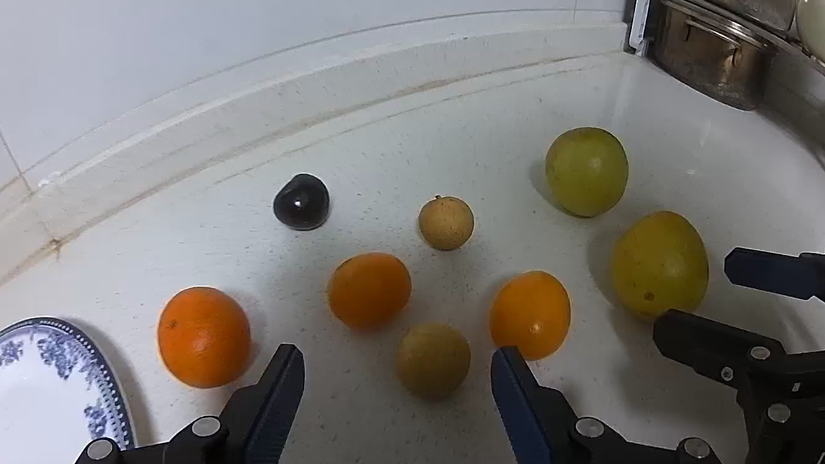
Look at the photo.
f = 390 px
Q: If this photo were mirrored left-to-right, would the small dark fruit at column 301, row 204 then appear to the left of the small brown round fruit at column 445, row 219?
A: No
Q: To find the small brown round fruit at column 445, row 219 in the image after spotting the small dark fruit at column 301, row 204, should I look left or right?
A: Right
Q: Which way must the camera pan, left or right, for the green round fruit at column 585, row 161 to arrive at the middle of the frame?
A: Right
